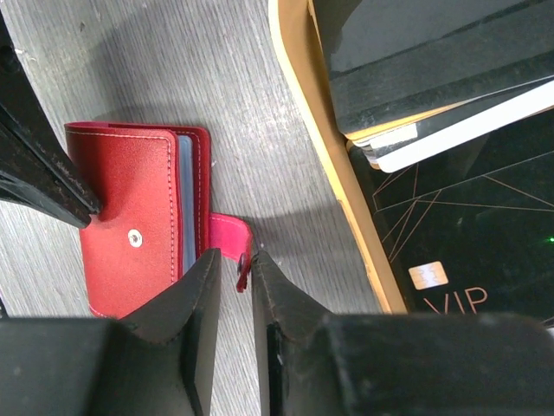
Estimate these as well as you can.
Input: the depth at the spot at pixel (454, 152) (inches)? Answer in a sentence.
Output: From where the picture was taken, the spot at pixel (454, 152) is about 4.9 inches away.
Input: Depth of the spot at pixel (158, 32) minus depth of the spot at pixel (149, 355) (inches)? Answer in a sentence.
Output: The range offset of the spot at pixel (158, 32) beyond the spot at pixel (149, 355) is 4.8 inches.
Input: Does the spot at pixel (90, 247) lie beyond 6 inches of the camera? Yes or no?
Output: Yes
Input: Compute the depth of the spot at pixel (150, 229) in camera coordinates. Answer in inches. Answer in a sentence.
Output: The picture puts the spot at pixel (150, 229) at a depth of 6.6 inches.
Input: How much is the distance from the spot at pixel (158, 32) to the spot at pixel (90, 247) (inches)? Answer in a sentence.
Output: The real-world distance between the spot at pixel (158, 32) and the spot at pixel (90, 247) is approximately 4.4 inches.
